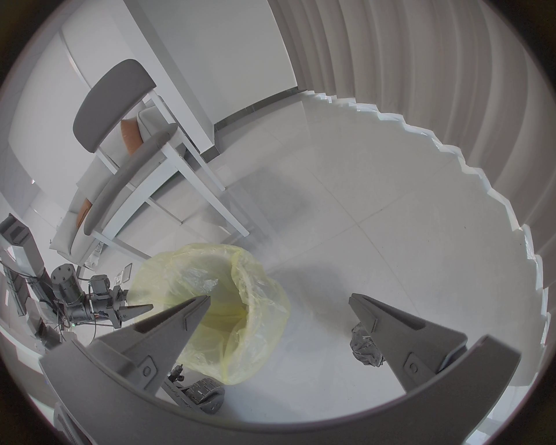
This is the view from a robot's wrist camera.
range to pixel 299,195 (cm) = 61.9
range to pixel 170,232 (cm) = 80.5
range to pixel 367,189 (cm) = 52.3
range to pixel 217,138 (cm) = 143.1
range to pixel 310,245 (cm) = 48.9
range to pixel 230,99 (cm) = 135.1
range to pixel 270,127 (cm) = 110.6
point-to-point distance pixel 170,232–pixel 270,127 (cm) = 107.7
